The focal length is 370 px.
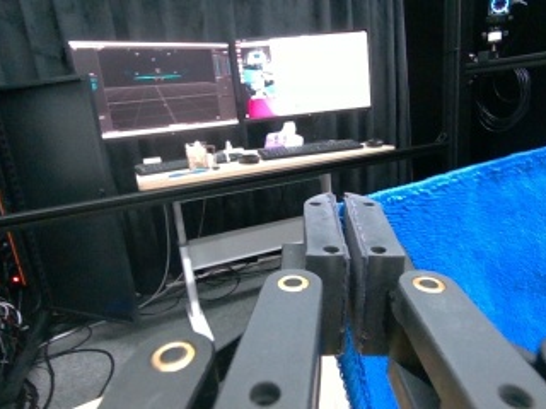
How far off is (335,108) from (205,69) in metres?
0.61

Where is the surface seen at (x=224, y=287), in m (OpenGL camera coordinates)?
(-0.262, -0.453, -2.049)

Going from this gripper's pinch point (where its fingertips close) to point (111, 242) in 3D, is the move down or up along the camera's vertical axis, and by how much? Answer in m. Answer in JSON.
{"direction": "down", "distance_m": 0.144}

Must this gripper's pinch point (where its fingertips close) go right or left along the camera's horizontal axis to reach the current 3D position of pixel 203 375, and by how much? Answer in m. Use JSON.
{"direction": "left", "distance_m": 0.029}

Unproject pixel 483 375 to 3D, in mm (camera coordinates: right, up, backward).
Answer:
(29, -24, -49)

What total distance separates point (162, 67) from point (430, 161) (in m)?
1.15

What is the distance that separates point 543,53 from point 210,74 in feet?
4.01

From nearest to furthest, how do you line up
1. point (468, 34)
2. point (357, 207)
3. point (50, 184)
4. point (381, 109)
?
1. point (357, 207)
2. point (468, 34)
3. point (50, 184)
4. point (381, 109)

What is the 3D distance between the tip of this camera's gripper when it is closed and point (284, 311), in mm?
52

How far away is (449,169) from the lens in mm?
1454

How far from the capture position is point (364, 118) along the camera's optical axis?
235.5 centimetres

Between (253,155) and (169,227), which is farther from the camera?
(169,227)

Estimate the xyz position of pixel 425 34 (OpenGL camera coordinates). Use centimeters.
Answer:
(57.0, 63.4, -133.1)

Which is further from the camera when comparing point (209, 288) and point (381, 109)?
point (381, 109)

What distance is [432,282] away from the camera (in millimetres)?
71

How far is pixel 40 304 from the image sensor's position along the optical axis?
5.785 ft

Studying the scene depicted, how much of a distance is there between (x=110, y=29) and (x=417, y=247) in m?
2.01

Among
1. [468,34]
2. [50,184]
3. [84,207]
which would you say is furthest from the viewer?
[50,184]

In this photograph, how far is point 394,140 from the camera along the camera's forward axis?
2.46 meters

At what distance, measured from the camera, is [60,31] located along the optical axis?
1.74 meters

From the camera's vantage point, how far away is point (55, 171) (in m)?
1.55

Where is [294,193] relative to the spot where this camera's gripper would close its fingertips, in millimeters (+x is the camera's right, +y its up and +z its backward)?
(116, 74, -2151)

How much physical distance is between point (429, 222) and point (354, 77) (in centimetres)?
170.3

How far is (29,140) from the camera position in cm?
157.8

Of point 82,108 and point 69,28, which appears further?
point 69,28

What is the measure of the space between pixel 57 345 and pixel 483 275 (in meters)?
1.95

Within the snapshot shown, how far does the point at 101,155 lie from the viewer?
1383mm
